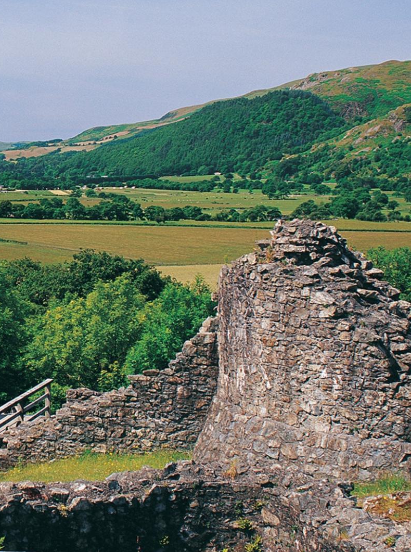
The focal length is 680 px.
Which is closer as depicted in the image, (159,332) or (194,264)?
(159,332)

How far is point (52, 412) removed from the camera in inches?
901

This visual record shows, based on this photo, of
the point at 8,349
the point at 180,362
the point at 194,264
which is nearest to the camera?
the point at 180,362

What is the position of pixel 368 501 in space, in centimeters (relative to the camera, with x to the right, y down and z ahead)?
(249, 345, 1103)

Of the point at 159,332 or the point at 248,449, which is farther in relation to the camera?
the point at 159,332

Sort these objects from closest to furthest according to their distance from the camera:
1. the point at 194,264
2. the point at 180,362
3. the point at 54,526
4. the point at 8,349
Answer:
the point at 54,526 → the point at 180,362 → the point at 8,349 → the point at 194,264

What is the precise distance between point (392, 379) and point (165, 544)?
461 cm

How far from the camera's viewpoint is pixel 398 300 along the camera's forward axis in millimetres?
13148

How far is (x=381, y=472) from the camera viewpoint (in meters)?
11.9

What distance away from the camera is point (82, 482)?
33.3ft

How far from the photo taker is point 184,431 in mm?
16896

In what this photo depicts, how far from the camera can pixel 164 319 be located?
3258 cm

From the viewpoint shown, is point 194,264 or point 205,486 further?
point 194,264

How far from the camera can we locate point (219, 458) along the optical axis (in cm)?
1401

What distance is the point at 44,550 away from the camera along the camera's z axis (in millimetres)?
9520

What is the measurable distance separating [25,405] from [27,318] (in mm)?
20430

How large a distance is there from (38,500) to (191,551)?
2669 millimetres

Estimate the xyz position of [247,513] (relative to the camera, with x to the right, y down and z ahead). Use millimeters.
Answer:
(630, 3660, 10989)

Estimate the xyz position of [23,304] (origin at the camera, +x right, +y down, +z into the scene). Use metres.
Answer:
(-9.17, 1.44, 33.91)

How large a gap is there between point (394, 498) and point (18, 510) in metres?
5.71

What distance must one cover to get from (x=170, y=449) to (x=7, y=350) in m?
13.7

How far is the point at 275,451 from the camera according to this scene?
12.9 metres

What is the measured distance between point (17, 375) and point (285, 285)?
1849cm
